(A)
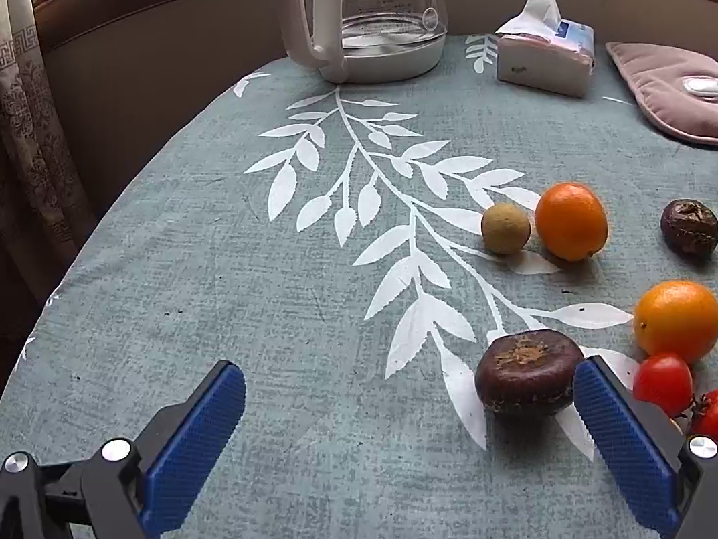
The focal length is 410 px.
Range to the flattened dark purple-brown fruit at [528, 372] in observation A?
129 mm
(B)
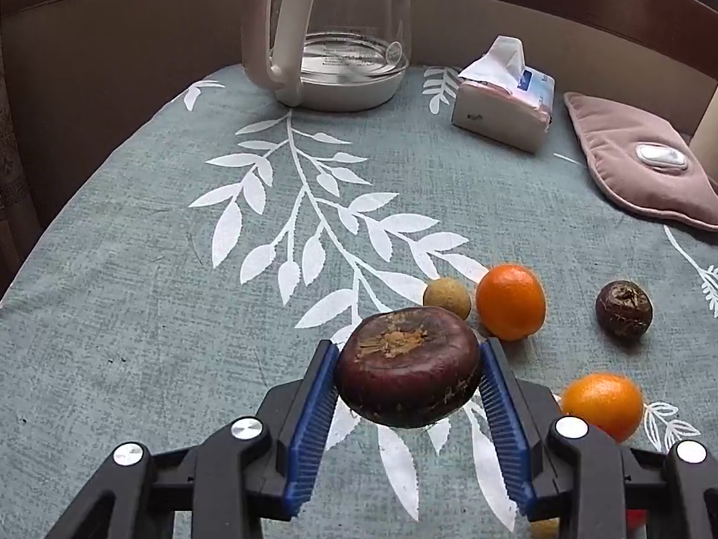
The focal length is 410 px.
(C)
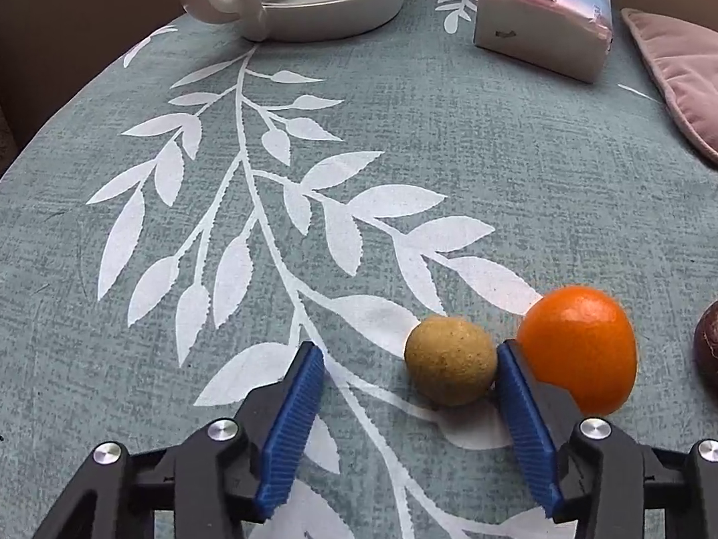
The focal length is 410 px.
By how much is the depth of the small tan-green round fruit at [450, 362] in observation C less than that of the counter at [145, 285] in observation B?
86 mm
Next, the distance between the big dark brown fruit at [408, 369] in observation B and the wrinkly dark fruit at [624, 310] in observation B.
180 mm
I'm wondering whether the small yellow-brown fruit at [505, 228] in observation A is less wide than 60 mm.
Yes
